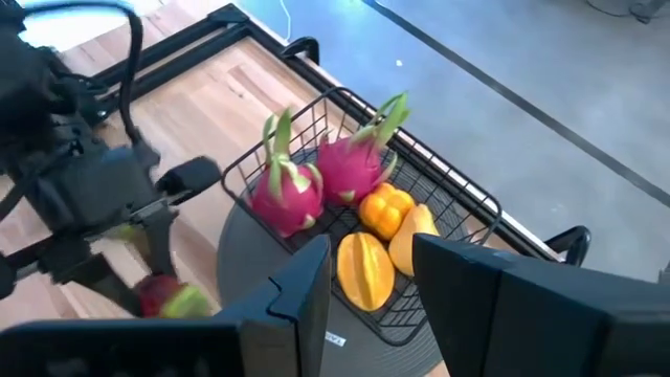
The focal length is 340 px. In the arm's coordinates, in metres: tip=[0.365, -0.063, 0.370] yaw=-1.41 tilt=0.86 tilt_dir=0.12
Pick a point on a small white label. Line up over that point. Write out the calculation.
Small white label: pixel (338, 340)
Going straight down, the gripper lands at: (338, 341)
Error right in the picture ≈ 0.000 m
Error up in the picture ≈ 0.002 m
Picture right, in the arm's axes = (cos(yaw), sin(yaw)) = (cos(-1.41), sin(-1.41)) = (0.160, -0.987)
Picture up, in the arm's axes = (-sin(yaw), cos(yaw)) = (0.987, 0.160)
Move = error right × picture right + error up × picture up = 0.000 × (0.160, -0.987) + 0.002 × (0.987, 0.160) = (0.002, 0.000) m
Goal = tip + move = (0.365, -0.063) + (0.002, 0.000) = (0.367, -0.063) m
Length of the move = √(0.002² + 0.000²) = 0.002 m
Lined up to begin with (within 0.02 m)? 0.002 < 0.02, so yes
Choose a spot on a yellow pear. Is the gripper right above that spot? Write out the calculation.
Yellow pear: pixel (417, 223)
Going straight down, the gripper lands at: (338, 341)
Error right in the picture ≈ 0.099 m
Error up in the picture ≈ 0.136 m
Picture right, in the arm's axes = (cos(yaw), sin(yaw)) = (cos(-1.41), sin(-1.41)) = (0.160, -0.987)
Picture up, in the arm's axes = (-sin(yaw), cos(yaw)) = (0.987, 0.160)
Move = error right × picture right + error up × picture up = 0.099 × (0.160, -0.987) + 0.136 × (0.987, 0.160) = (0.150, -0.076) m
Goal = tip + move = (0.365, -0.063) + (0.150, -0.076) = (0.515, -0.139) m
Length of the move = √(0.150² + (-0.076)²) = 0.168 m
Lined up (within 0.02 m)? 0.168 ≥ 0.02, so no
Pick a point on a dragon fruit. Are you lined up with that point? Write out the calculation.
Dragon fruit: pixel (287, 198)
Going straight down, the gripper lands at: (338, 341)
Error right in the picture ≈ -0.066 m
Error up in the picture ≈ 0.149 m
Picture right, in the arm's axes = (cos(yaw), sin(yaw)) = (cos(-1.41), sin(-1.41)) = (0.160, -0.987)
Picture up, in the arm's axes = (-sin(yaw), cos(yaw)) = (0.987, 0.160)
Move = error right × picture right + error up × picture up = -0.066 × (0.160, -0.987) + 0.149 × (0.987, 0.160) = (0.137, 0.089) m
Goal = tip + move = (0.365, -0.063) + (0.137, 0.089) = (0.502, 0.026) m
Length of the move = √(0.137² + 0.089²) = 0.163 m
Lined up (within 0.02 m)? 0.163 ≥ 0.02, so no
